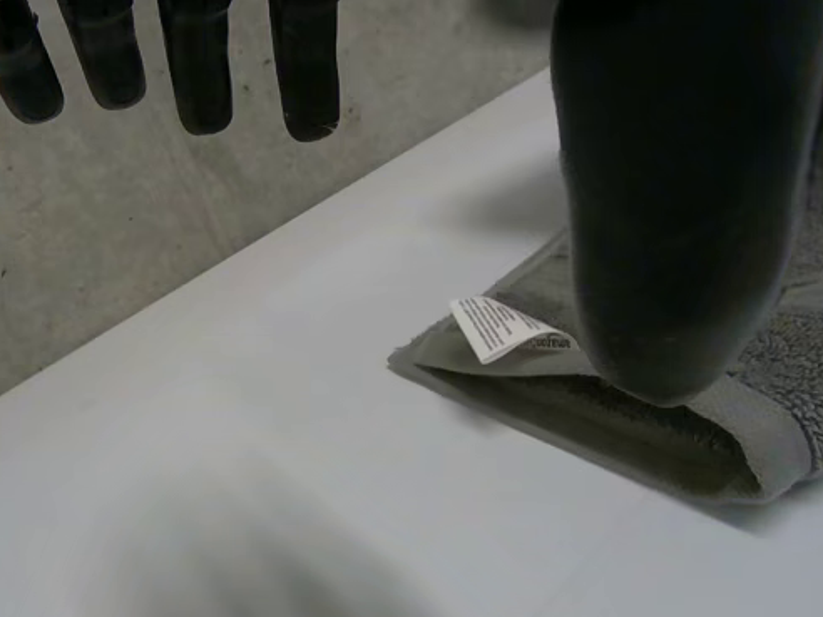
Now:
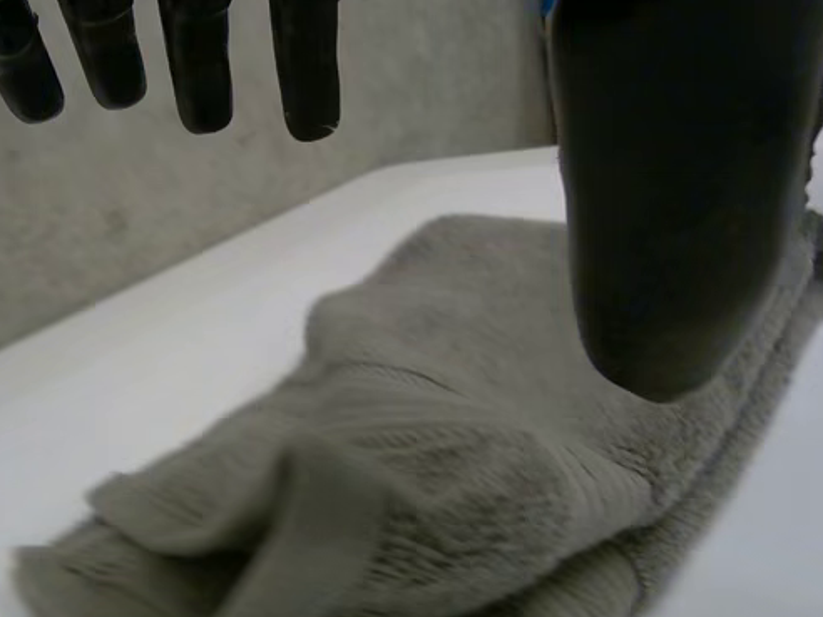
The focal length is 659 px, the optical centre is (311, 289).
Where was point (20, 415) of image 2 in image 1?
[314, 277]
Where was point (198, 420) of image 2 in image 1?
[477, 270]
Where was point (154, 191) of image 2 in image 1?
[382, 85]
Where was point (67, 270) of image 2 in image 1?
[315, 162]
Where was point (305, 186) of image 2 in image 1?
[517, 68]
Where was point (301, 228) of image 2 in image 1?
[522, 108]
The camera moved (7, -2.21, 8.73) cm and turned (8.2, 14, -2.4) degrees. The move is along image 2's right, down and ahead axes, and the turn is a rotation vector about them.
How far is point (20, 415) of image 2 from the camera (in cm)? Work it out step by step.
Match in image 1: (314, 277)
Lens distortion: small
Corrected for the turn = (314, 277) rotated by (-8.2, -14, 2.4) degrees = (148, 370)
Shift in x = 148 - 20 = 128 px
Pixels from centre = 148 - 311 = -163 px
Depth = (focal length * move right - pixels from centre * move ahead) / shift = (659 * 7 - (-163) * 8.73) / 128 = (4613 - (-1422.99)) / 128 = 6035.99 / 128 = 47.2 cm
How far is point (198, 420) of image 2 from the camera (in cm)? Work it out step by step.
Match in image 1: (477, 270)
Lens distortion: small
Corrected for the turn = (477, 270) rotated by (-8.2, -14, 2.4) degrees = (312, 368)
Shift in x = 312 - 198 = 114 px
Pixels from centre = 312 - 311 = 1 px
Depth = (focal length * move right - pixels from centre * move ahead) / shift = (659 * 7 - 1 * 8.73) / 114 = (4613 - 8.73) / 114 = 4604.27 / 114 = 40.4 cm
